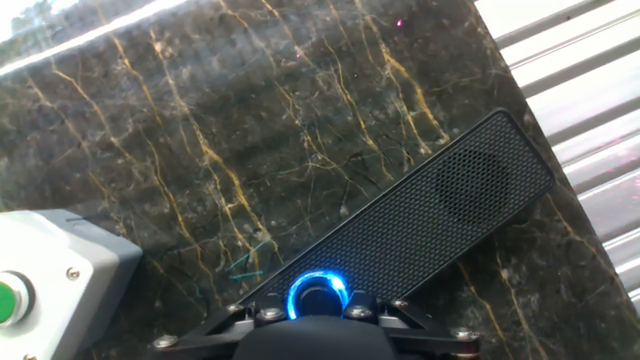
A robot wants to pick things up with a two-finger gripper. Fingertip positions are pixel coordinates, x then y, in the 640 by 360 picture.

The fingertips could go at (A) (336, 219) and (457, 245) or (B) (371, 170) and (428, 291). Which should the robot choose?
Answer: B

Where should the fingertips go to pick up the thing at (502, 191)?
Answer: [[360, 182], [433, 283]]

